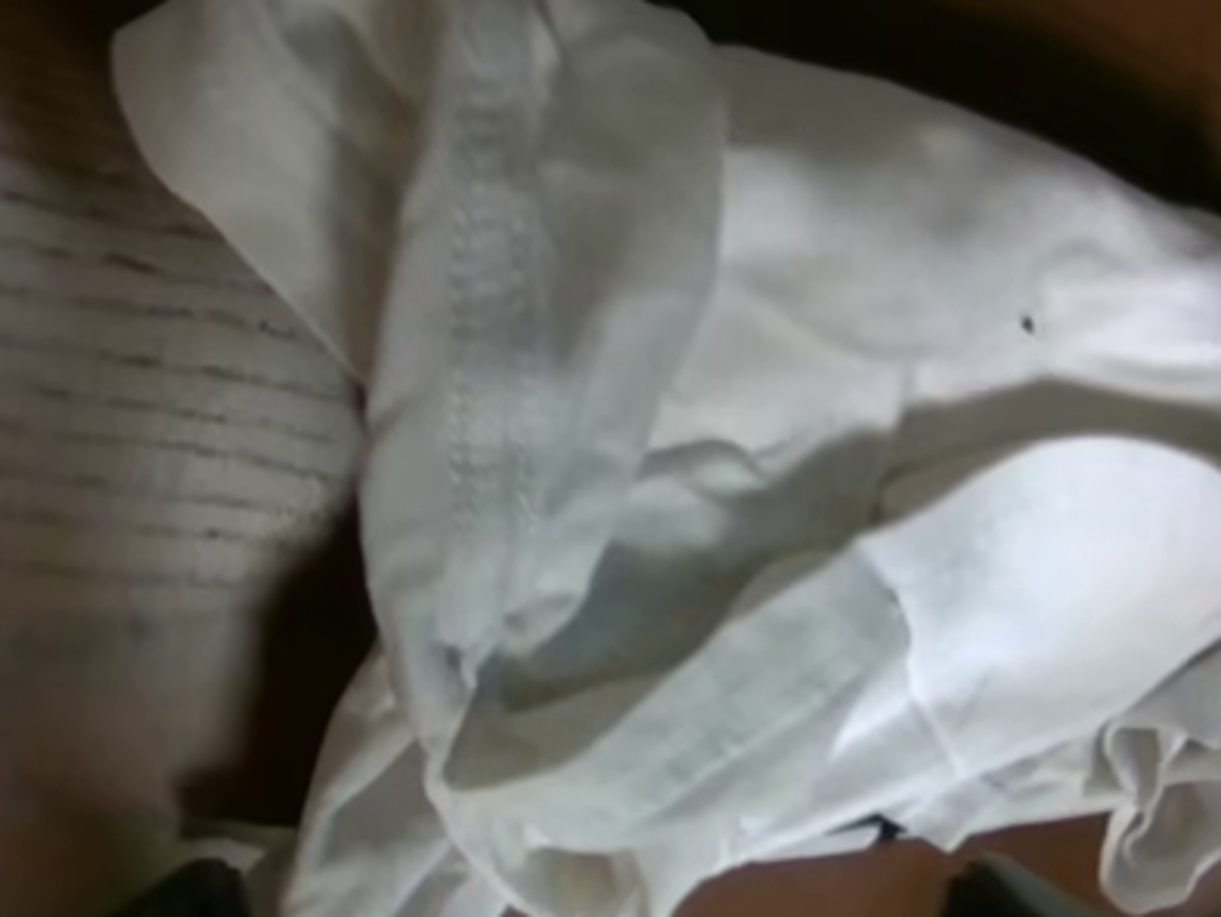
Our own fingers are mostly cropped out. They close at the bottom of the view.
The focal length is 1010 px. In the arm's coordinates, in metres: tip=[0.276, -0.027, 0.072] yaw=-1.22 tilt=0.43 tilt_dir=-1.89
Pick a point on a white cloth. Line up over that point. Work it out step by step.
White cloth: pixel (856, 531)
Where the gripper would land: (479, 621)
Error right in the image ≈ 0.064 m
Error up in the image ≈ -0.014 m (as if seen from straight overhead; perspective puts the point's pixel above the landing spot)
Image right, in the arm's axes = (cos(yaw), sin(yaw)) = (cos(-1.22), sin(-1.22)) = (0.344, -0.939)
Image up, in the arm's axes = (-sin(yaw), cos(yaw)) = (0.939, 0.344)
Move = error right * image right + error up * image up = 0.064 * (0.344, -0.939) + (-0.014) * (0.939, 0.344) = (0.009, -0.065) m
Goal = tip + move = (0.276, -0.027) + (0.009, -0.065) = (0.285, -0.092) m
Distance to move = sqrt(0.009^2 + (-0.065)^2) = 0.066 m
Lined up to begin with (within 0.02 m)? 0.066 >= 0.02, so no
